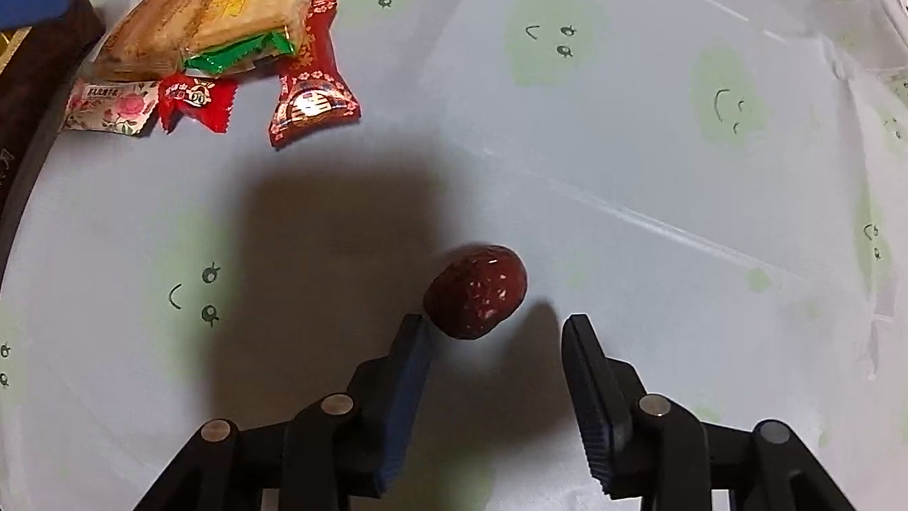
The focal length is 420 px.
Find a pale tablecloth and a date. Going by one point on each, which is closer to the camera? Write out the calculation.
Pale tablecloth: pixel (640, 80), depth: about 18.4 cm
Date: pixel (475, 292), depth: about 12.2 cm
Compare the depths: 12.2 < 18.4
Answer: date
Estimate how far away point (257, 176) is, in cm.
14.4
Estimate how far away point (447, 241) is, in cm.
14.4
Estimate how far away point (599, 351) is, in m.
0.10
